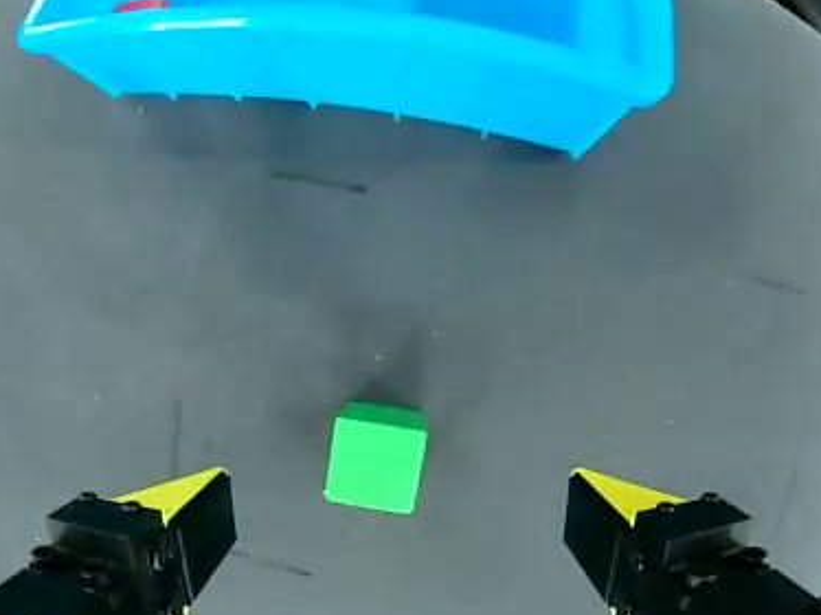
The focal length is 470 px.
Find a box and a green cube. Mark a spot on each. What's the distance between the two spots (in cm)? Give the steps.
Box: at (361, 23), depth ≈ 10.0 cm
Green cube: at (376, 457), depth ≈ 13.9 cm
Gap in the image plane ≈ 11.8 cm
Depth gap = 13.9 − 10.0 = 3.9 cm
Distance = √(gap in the image plane² + depth gap²) = √(11.8² + 3.9²) = 12.4 cm
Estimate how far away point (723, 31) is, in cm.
16.4
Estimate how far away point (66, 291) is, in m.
0.17
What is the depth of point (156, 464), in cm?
16.8
